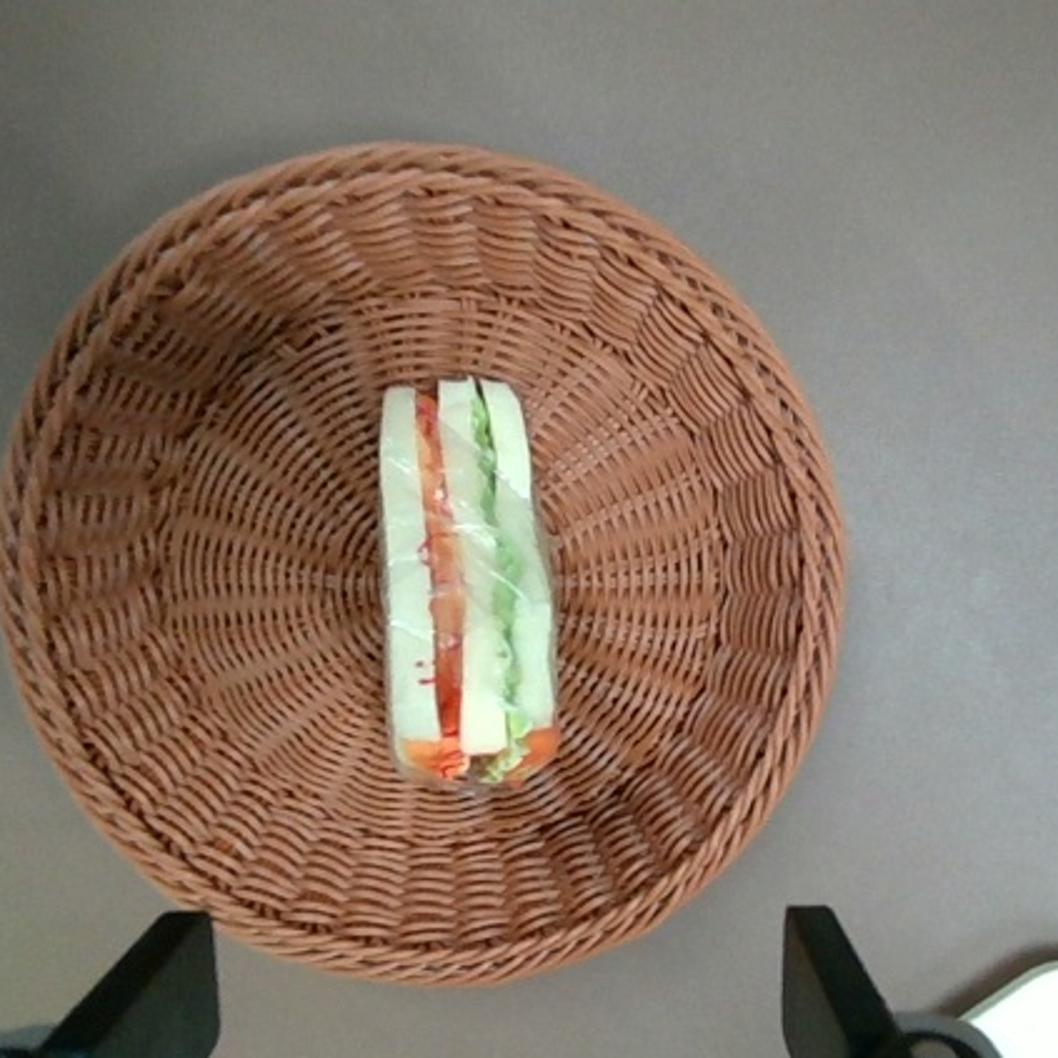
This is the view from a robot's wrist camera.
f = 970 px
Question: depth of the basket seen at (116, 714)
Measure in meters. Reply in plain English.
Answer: Looks like 0.356 m.

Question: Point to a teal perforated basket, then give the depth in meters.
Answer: I can't answer that: there isn't a teal perforated basket in the photo.

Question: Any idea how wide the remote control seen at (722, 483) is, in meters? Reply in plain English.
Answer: I can't find the remote control in this picture.

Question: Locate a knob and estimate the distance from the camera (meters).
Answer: No knob in view, so I can't say.

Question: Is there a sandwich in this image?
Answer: yes

